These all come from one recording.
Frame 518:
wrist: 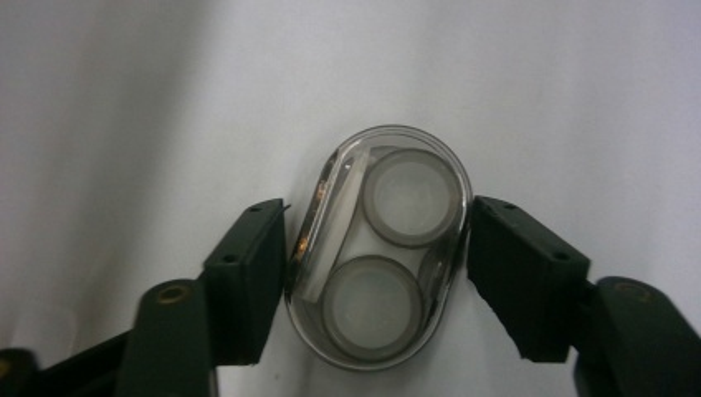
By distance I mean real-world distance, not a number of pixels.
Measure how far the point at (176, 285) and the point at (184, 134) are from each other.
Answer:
6.7 cm
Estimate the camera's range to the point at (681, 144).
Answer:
11.2 cm
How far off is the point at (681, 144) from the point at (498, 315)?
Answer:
8.9 cm
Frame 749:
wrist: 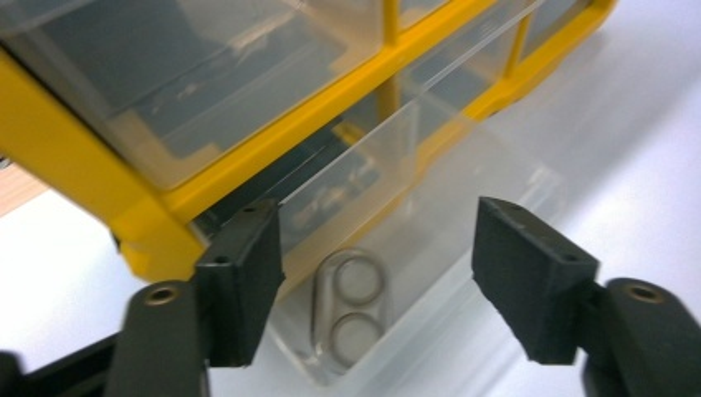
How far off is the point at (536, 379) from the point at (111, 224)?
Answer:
21.1 cm
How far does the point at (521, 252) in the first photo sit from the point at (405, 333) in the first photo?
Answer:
3.7 cm
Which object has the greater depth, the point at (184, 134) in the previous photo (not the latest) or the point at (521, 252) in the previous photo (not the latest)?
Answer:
The point at (184, 134) in the previous photo (not the latest)
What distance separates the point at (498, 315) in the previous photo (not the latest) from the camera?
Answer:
8.0 cm
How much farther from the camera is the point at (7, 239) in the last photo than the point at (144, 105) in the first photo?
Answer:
16.2 cm
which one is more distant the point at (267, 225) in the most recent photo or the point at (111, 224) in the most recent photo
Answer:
The point at (111, 224) in the most recent photo
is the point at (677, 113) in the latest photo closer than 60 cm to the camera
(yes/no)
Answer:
Yes
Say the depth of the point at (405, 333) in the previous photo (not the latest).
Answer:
9.2 cm
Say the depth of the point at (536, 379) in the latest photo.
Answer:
19.0 cm
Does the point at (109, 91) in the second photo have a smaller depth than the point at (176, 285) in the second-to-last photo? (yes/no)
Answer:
No
